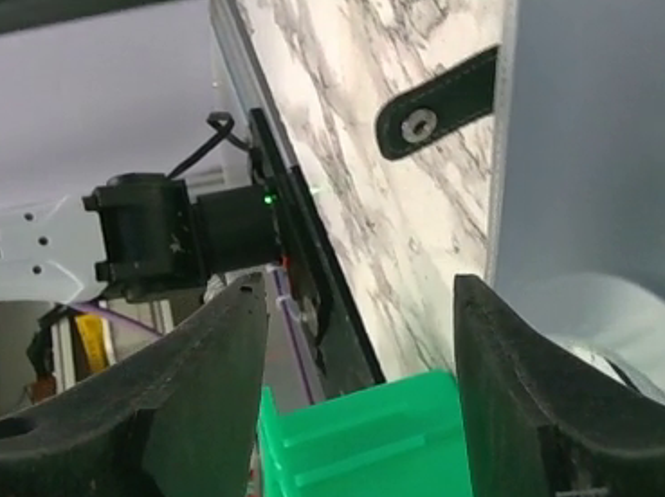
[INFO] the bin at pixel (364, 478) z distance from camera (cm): 25.4
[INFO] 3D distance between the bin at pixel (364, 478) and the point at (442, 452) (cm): 3.1
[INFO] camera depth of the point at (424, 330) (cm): 31.6
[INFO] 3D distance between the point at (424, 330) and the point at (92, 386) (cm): 23.6
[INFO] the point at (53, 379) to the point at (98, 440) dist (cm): 252.3
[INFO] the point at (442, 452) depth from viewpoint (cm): 26.5
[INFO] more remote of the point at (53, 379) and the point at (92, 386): point at (53, 379)
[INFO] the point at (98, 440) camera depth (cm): 6.9
